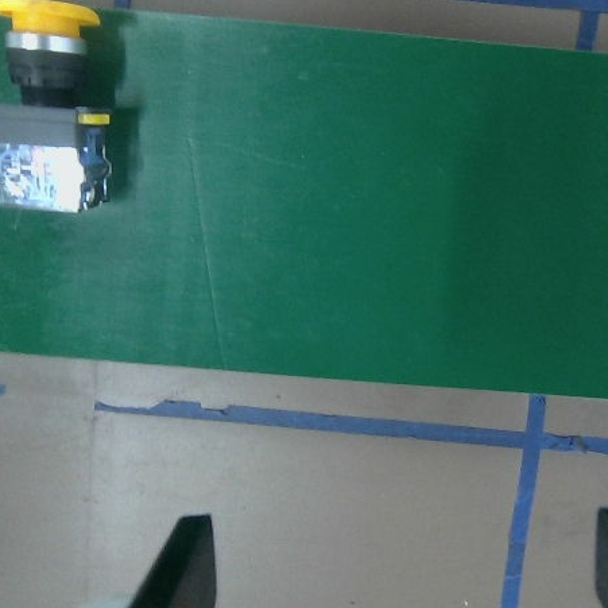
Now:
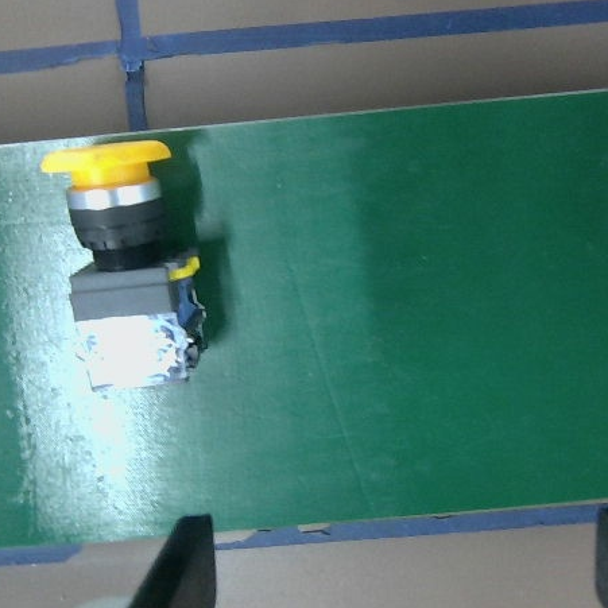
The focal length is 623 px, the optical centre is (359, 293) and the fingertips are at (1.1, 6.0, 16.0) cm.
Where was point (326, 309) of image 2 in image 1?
[213, 185]
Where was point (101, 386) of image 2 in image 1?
[7, 203]
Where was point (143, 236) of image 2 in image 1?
[63, 82]
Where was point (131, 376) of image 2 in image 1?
[31, 200]
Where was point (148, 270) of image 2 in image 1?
[62, 109]
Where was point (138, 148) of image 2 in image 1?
[70, 7]
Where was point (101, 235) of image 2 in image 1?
[28, 72]
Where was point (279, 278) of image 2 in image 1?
[178, 151]
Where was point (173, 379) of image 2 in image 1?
[66, 210]
